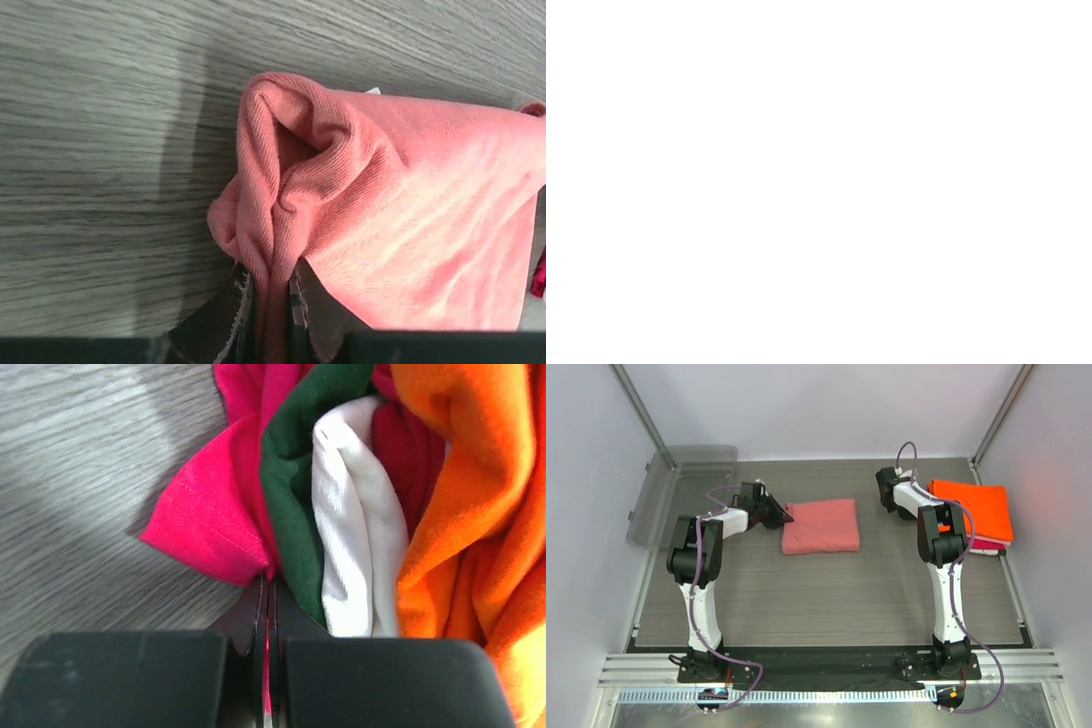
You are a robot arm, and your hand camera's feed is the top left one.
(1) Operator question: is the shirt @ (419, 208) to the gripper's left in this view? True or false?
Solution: False.
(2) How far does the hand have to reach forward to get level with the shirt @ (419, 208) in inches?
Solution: Around 1.4 inches to go.
